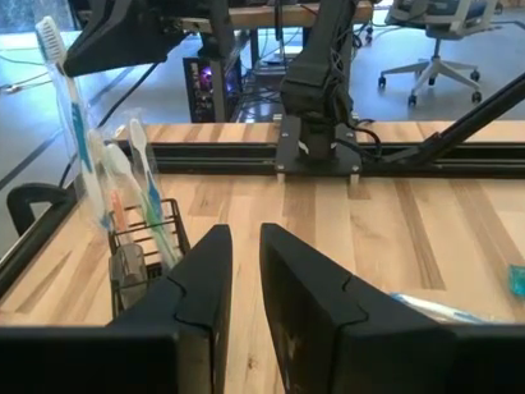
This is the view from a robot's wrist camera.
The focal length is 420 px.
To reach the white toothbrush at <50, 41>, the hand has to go left.
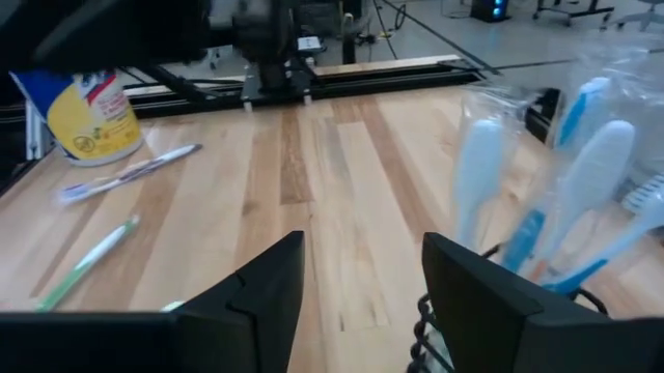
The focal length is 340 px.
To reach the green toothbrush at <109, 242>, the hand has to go left.
